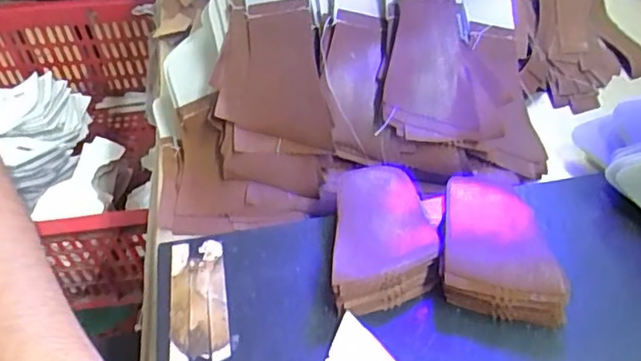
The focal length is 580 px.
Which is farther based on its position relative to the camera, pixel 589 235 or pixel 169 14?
pixel 169 14

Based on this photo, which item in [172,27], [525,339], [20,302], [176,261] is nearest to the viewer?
[20,302]

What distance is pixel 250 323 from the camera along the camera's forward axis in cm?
32.4

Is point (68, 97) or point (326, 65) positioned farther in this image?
point (68, 97)

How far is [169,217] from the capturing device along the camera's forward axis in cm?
39.5

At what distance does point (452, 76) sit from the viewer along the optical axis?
0.381 m

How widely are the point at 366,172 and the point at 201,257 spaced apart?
112 millimetres

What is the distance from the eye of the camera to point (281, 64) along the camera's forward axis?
385 mm

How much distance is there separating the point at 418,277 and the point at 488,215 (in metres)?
0.053

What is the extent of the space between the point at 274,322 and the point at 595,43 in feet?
1.216

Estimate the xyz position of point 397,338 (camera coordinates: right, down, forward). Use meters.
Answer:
(0.041, 0.084, 0.312)

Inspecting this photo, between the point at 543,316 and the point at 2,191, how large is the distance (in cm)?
28.2

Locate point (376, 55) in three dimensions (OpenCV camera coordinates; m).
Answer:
(0.037, -0.083, 0.387)

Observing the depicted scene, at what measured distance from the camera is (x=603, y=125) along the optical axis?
0.402m

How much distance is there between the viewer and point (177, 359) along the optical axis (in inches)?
12.25

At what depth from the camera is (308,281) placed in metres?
0.338

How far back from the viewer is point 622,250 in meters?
0.346

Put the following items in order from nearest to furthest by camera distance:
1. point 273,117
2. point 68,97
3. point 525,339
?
point 525,339
point 273,117
point 68,97

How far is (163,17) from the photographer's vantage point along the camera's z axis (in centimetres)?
53.3

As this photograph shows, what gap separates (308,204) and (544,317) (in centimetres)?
16.2

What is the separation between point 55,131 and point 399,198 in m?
0.696

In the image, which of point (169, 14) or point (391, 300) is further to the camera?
point (169, 14)

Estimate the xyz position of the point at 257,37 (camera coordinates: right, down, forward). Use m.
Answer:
(-0.041, -0.095, 0.386)
